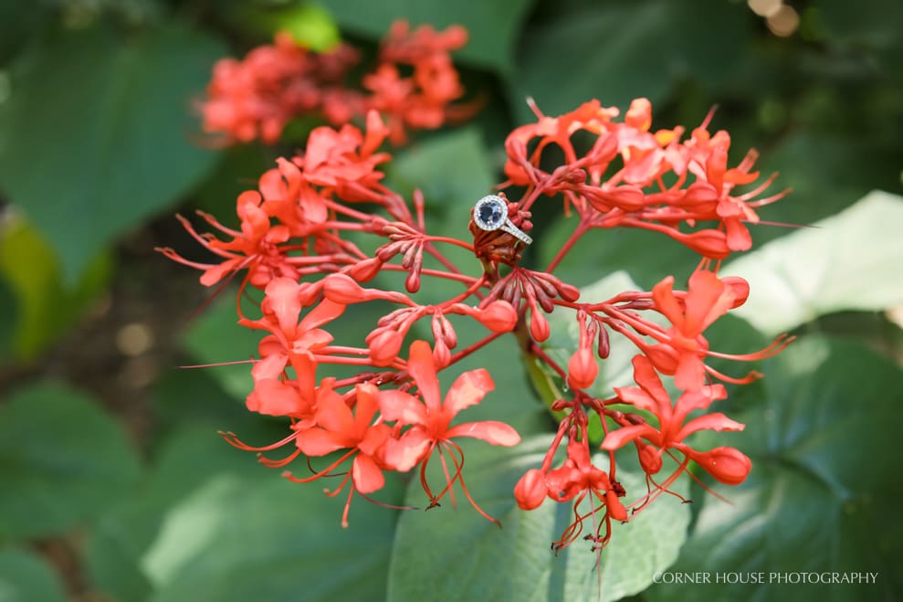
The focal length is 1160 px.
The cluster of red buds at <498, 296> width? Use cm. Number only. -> 17.4
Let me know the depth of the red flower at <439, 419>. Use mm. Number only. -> 304
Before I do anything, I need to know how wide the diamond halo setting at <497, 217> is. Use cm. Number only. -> 0.9
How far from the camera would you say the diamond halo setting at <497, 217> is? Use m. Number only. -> 0.316
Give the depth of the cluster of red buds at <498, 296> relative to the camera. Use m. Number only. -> 0.323
